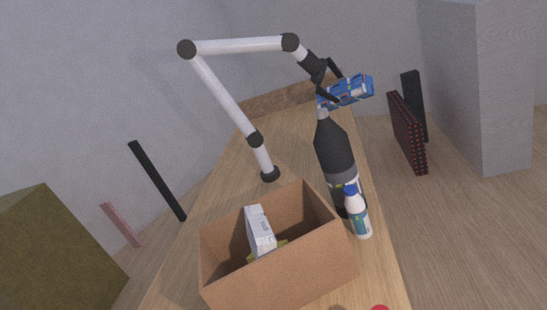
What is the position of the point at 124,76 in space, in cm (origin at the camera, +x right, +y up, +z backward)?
(-132.9, 70.1, -258.2)

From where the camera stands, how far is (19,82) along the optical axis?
2049 millimetres

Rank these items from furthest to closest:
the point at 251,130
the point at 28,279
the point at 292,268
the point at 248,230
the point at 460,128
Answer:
the point at 460,128 > the point at 28,279 > the point at 251,130 > the point at 248,230 > the point at 292,268

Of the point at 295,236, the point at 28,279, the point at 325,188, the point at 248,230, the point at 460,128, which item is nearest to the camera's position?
the point at 248,230

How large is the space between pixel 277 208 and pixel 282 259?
199mm

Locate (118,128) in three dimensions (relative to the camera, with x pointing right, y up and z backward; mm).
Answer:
(-1371, 231, -2553)

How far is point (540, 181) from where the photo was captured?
160.1 cm

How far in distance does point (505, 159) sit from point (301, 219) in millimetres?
1577

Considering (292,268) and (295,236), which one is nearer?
(292,268)

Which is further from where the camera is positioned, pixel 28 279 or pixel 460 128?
pixel 460 128

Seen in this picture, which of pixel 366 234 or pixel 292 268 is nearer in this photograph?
pixel 292 268

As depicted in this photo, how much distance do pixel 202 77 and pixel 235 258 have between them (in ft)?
1.819

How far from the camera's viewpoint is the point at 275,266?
559mm

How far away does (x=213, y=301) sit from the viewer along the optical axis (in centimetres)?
54.9

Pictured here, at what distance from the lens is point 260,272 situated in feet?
1.817

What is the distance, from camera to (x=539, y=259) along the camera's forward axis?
4.147 feet

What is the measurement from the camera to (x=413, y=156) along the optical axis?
1913 millimetres

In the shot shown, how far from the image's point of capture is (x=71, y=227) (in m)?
1.875

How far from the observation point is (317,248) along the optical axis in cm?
57.2

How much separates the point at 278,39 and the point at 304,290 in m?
0.717

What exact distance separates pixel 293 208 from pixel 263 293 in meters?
0.240

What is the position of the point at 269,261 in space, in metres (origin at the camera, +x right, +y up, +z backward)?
(-0.007, -0.204, -0.551)

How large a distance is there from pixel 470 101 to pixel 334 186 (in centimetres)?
138.1
